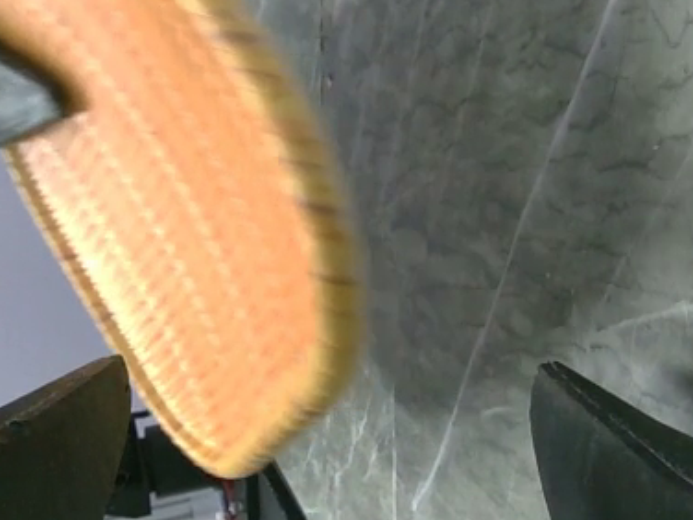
Please tell me the depth of the mat located at (172,200) as seen from the camera. Report lengths in centimeters. No need to be exact. Don't use digits.
Answer:
twenty-two centimetres
Estimate how far from the lens the point at (247,163) is. Report lengths in centimeters. No need to be exact. Don't use digits.
Answer:
seventeen centimetres
Pick the farther one: the point at (94,415) or the point at (299,353).
Answer:
the point at (299,353)
What's the distance from my viewpoint to the point at (194,63) (centimeters)? No need to be exact. Don't use digits.
Answer:
eighteen centimetres
How far off is the mat located at (172,200) from the point at (194,63) (centimeters)? No need to be exact. Don't use digits.
Answer:
five centimetres
Range to the point at (445,96) (centimeters)? No need to be exact. Don't use digits.
Answer:
twenty-two centimetres
Depth reading at the point at (563,318) (centimeters)? No need to be exact. Don't use digits.
Answer:
eighteen centimetres
How far is the point at (662,303) from me, looking through this camera (centimeters)? No need to be exact. Don't use digits.
Answer:
fifteen centimetres
